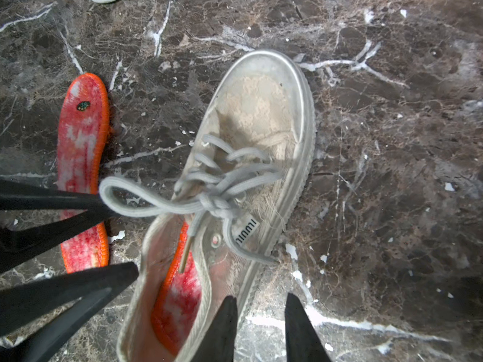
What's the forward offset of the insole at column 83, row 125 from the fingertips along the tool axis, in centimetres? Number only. 17.8
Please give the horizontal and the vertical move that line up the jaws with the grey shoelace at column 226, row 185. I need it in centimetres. 2.0 to the left, 3.4 up
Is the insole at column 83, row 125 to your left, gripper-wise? yes
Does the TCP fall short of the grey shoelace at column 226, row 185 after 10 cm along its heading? no
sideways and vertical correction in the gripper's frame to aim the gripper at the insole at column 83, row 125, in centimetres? 20.7 to the left, 4.1 up
